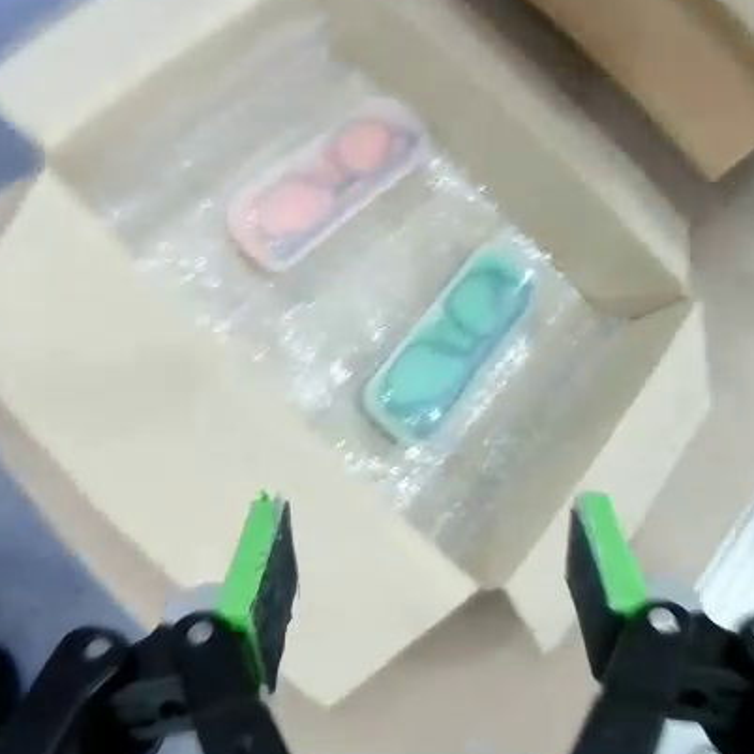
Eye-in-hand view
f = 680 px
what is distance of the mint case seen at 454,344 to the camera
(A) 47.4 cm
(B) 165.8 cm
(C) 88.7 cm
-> A
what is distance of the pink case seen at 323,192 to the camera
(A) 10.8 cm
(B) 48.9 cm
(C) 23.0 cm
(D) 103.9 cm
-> B
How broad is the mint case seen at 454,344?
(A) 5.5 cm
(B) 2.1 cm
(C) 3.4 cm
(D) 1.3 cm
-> A
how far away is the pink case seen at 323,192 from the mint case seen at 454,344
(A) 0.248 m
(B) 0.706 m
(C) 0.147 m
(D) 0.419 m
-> C
